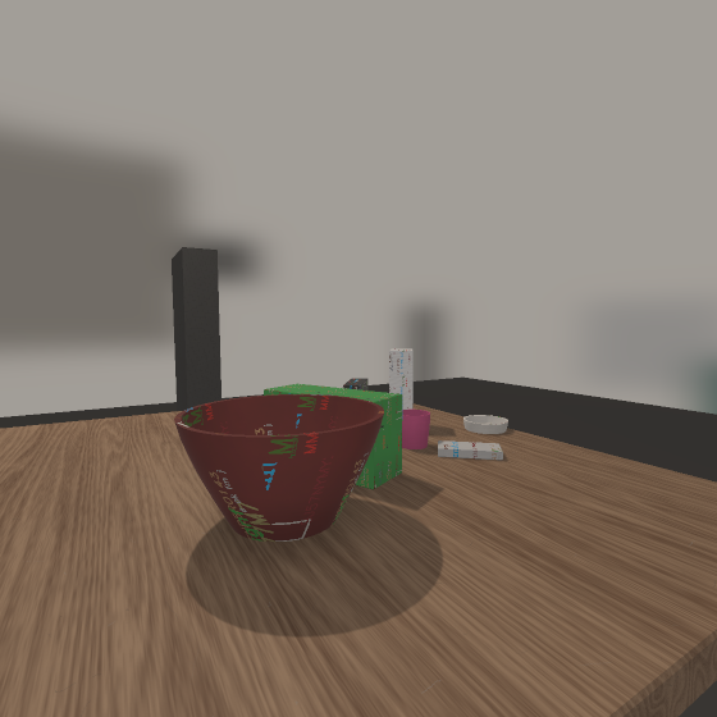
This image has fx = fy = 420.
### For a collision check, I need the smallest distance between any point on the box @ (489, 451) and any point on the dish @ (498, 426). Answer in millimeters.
90 mm

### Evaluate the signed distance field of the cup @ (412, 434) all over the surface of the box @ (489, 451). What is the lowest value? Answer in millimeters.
15 mm

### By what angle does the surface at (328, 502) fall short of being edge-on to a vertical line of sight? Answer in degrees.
27°

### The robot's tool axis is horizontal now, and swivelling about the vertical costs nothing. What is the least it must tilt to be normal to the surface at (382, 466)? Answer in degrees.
0°

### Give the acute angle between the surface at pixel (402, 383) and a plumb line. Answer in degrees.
0°

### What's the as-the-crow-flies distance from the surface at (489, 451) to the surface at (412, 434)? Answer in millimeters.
100 mm

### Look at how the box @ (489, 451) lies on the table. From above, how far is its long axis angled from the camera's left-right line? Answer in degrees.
11°

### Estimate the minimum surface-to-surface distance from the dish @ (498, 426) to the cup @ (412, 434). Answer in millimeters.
101 mm

